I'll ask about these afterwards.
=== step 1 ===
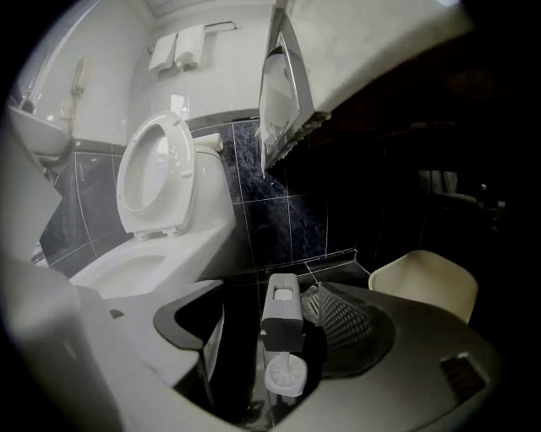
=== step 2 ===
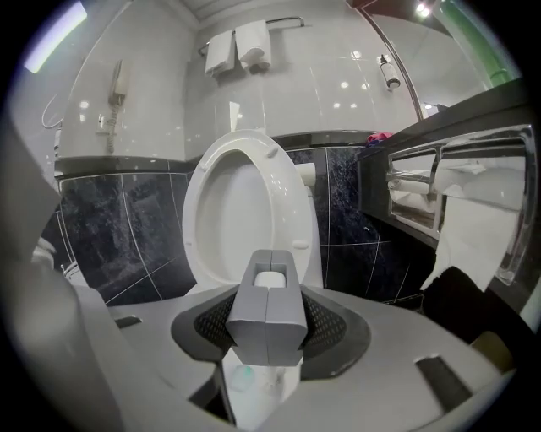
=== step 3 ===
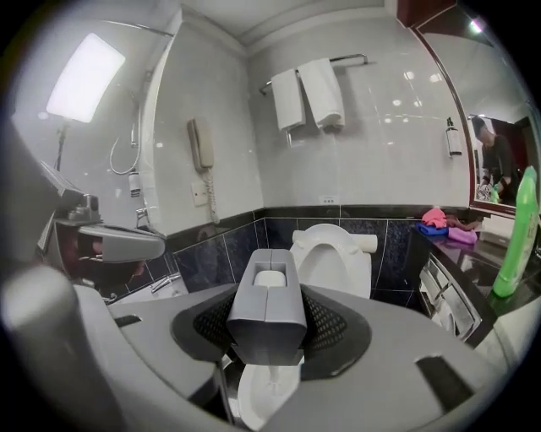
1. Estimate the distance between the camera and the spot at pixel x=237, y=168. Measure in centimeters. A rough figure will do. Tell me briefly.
Roughly 63 centimetres.
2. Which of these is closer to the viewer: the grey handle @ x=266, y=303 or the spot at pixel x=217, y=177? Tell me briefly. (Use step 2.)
The grey handle @ x=266, y=303, by the look of it.
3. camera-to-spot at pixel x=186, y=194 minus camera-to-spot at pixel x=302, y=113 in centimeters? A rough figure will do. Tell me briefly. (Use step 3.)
I'd say -7 centimetres.
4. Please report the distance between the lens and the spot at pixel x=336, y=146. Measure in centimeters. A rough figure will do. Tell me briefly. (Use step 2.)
Estimated at 42 centimetres.
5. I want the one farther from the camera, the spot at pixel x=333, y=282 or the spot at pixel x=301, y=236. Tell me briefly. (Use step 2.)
The spot at pixel x=333, y=282, by depth.
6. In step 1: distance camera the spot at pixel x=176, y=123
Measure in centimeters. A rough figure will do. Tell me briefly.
31 centimetres or so.
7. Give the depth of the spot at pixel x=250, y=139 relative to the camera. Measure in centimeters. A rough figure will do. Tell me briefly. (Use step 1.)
The camera is 55 centimetres from the spot at pixel x=250, y=139.
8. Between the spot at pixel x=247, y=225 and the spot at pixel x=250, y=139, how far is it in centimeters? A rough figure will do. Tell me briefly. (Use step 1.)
Just about 44 centimetres.
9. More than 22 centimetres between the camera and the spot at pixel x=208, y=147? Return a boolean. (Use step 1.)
True
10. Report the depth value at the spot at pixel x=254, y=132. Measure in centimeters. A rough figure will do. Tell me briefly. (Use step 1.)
The camera is 55 centimetres from the spot at pixel x=254, y=132.
